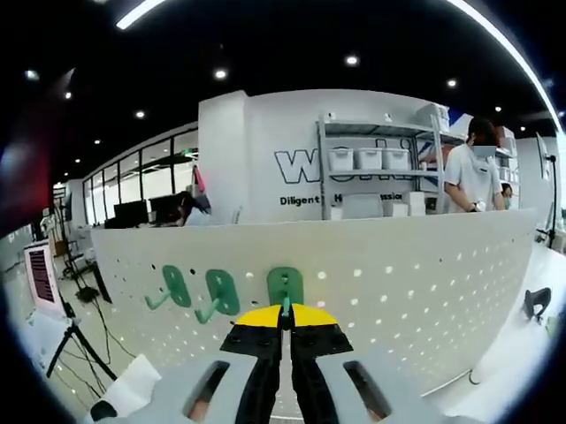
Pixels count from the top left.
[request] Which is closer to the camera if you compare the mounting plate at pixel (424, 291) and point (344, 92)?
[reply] The mounting plate at pixel (424, 291).
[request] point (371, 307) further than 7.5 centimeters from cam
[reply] Yep.
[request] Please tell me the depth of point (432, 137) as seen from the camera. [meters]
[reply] Roughly 1.933 meters.
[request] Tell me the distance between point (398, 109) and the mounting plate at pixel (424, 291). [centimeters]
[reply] Roughly 310.0 centimeters.
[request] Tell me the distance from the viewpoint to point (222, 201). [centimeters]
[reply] Roughly 240.9 centimeters.
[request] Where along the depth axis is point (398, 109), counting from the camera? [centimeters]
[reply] Roughly 212.6 centimeters.
